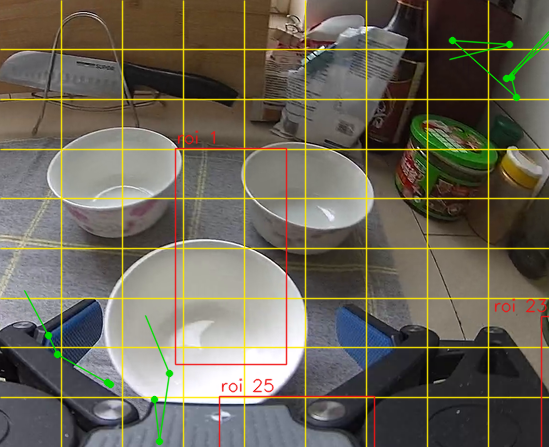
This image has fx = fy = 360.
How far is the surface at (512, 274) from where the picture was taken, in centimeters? Close to 32.3 centimetres.
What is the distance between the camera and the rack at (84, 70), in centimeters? Maybe 32.9 centimetres.
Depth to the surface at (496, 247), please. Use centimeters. Somewhere near 34.8 centimetres.
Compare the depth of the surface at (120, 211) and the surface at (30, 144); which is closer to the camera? The surface at (120, 211), by the look of it.
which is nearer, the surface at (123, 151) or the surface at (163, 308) The surface at (163, 308), it seems.
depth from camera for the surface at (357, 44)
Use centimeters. 34.0 centimetres from the camera.
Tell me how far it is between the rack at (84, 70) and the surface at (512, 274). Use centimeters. About 50.4 centimetres.
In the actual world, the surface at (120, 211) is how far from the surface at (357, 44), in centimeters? About 28.4 centimetres, straight-line.
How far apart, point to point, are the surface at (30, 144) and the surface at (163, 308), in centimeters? Looks like 28.4 centimetres.
